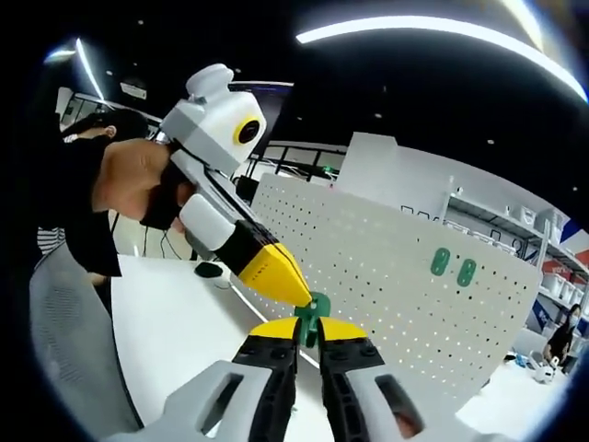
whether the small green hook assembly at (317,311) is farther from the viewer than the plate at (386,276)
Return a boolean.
false
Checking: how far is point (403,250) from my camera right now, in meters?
0.294 m
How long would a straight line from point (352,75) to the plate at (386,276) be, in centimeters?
255.8 cm
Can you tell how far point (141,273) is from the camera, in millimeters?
387 mm
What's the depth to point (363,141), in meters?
2.894 m
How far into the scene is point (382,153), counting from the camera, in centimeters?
269.8 cm
